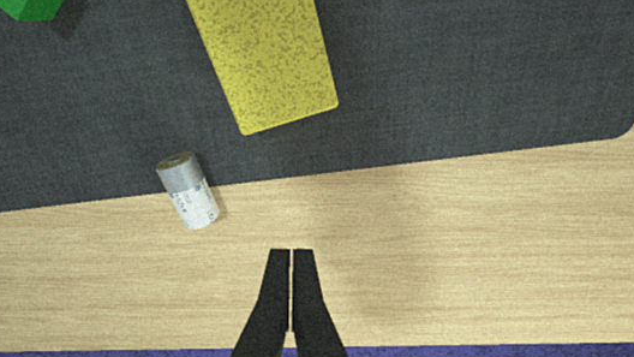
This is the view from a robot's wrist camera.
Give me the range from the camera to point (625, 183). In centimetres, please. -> 32.1
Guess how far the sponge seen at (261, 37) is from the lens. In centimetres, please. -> 18.8
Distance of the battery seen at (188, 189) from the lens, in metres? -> 0.242
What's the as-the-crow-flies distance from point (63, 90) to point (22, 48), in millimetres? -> 37
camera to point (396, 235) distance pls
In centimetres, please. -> 32.7
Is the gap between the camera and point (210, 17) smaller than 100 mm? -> no
